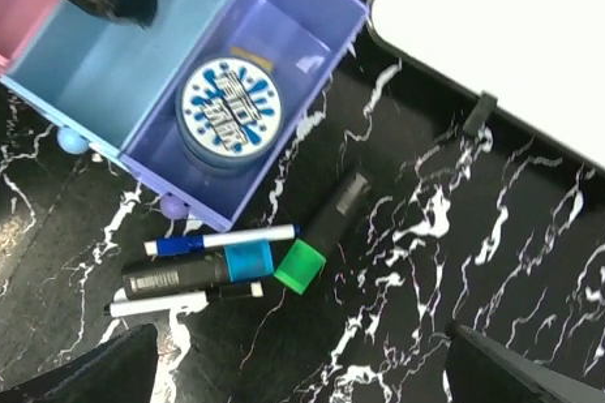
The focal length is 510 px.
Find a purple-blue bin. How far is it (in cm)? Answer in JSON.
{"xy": [291, 17], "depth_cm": 38.1}
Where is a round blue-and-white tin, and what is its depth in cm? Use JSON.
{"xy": [230, 112], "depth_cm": 30.4}
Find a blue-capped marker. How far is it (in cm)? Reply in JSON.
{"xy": [181, 245], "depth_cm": 36.3}
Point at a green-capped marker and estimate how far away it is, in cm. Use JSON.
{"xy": [308, 253], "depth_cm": 37.5}
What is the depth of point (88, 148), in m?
0.332
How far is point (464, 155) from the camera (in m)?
0.415
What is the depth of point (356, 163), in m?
0.397
